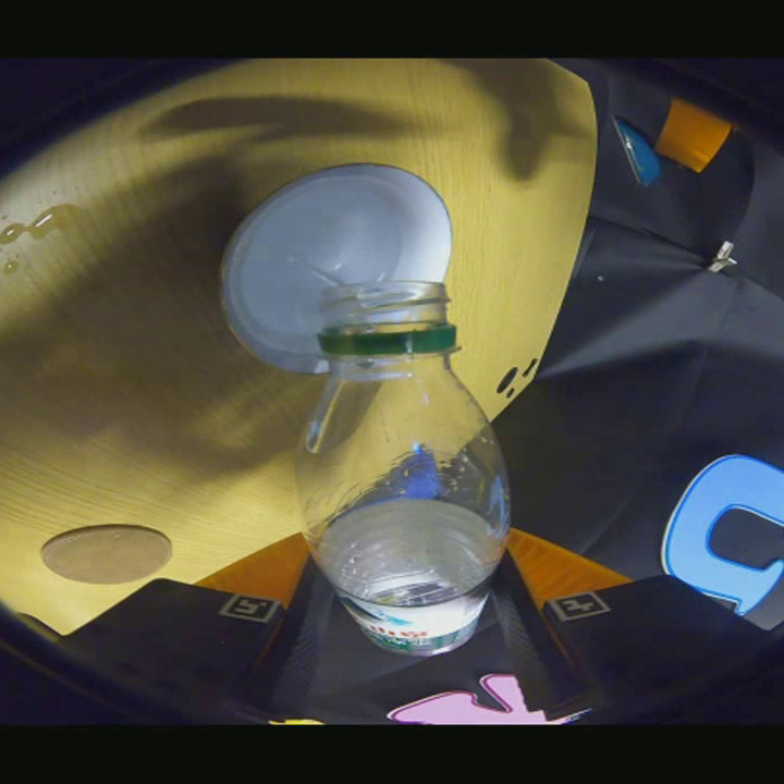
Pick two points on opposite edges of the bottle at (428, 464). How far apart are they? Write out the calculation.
Real size ≈ 5.8 cm
Opposite edges: (298, 483), (499, 454)
Size in pixels = sqrt((499 - 298)^2 + (483 - 454)^2) = 203 px
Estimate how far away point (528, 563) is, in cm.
9.9
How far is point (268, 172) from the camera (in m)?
0.098
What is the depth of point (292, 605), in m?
0.076
